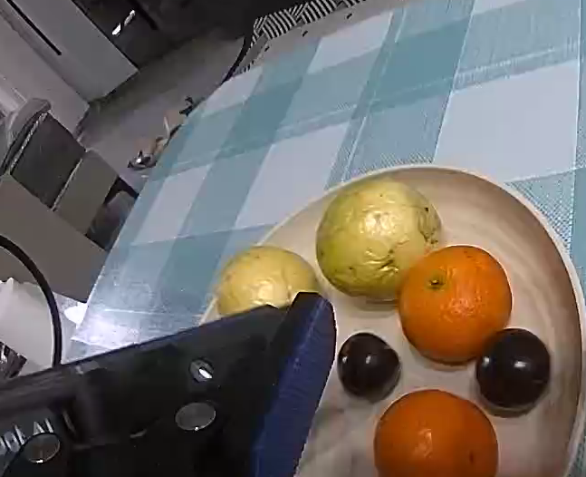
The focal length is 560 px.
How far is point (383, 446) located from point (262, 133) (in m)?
0.31

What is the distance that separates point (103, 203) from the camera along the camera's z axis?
1760mm

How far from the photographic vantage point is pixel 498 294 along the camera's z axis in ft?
0.57

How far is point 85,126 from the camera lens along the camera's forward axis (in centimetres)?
337.5

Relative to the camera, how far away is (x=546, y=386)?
156 millimetres

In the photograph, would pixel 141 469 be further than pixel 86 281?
No

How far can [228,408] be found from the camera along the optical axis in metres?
0.09

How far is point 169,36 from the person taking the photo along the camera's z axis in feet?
8.68

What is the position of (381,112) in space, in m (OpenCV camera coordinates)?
(0.053, -0.076, 0.329)

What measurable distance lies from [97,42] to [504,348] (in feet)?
10.44

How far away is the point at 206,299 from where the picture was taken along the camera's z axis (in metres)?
0.35

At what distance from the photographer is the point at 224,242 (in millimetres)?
370

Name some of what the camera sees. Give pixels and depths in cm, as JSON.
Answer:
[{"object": "plums", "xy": [367, 365], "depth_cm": 20.0}]

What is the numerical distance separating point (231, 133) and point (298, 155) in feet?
0.38

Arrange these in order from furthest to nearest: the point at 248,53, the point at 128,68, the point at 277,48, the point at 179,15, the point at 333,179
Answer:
1. the point at 128,68
2. the point at 179,15
3. the point at 248,53
4. the point at 277,48
5. the point at 333,179

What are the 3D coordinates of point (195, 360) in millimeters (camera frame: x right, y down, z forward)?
(-26, 31, 141)

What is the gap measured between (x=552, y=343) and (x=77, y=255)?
1.26m

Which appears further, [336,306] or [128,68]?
[128,68]
